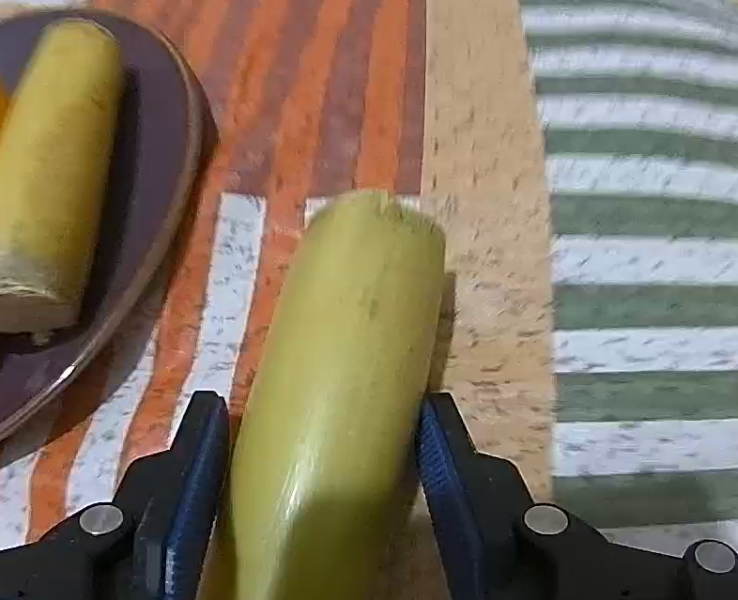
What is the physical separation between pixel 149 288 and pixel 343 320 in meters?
0.068

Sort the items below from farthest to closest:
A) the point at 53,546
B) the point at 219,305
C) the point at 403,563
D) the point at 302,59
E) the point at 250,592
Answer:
the point at 302,59 → the point at 219,305 → the point at 403,563 → the point at 250,592 → the point at 53,546

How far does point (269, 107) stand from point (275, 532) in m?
0.129

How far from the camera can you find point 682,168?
0.148 metres

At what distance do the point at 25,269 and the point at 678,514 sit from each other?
0.520 feet

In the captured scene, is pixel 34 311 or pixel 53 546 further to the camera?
pixel 34 311

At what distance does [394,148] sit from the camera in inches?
6.29

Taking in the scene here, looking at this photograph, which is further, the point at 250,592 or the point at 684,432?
the point at 684,432

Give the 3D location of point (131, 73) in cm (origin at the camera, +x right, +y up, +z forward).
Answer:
(-7.9, 7.6, 17.4)

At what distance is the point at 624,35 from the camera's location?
0.176 metres

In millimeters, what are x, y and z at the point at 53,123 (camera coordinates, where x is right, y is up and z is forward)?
(-85, 48, 136)

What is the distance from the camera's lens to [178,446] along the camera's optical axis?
95mm

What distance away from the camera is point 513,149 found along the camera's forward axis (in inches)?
6.12

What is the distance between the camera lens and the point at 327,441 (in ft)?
0.317

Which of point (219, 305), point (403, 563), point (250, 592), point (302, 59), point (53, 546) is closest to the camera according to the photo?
point (53, 546)

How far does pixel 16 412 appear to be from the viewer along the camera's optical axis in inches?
4.73

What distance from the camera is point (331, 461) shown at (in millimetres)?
96

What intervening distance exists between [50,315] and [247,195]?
0.063 meters

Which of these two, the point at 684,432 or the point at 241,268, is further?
the point at 241,268

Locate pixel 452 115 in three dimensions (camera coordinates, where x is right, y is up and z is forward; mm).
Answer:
(25, 54, 164)

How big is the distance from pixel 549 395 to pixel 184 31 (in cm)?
18.4

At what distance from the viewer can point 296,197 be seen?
15.6 centimetres

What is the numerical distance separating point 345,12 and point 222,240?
0.103 m
